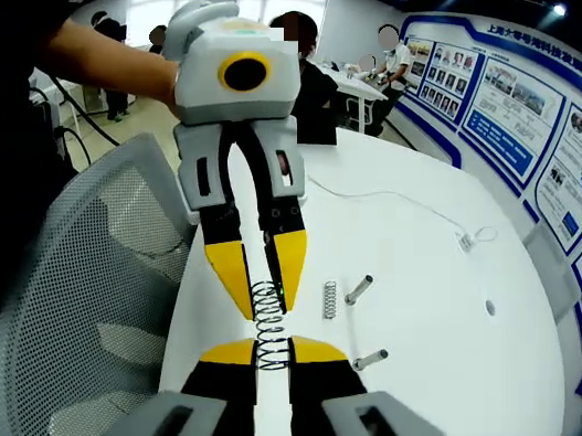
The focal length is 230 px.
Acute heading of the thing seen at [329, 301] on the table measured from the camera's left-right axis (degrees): 86
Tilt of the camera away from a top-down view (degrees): 47
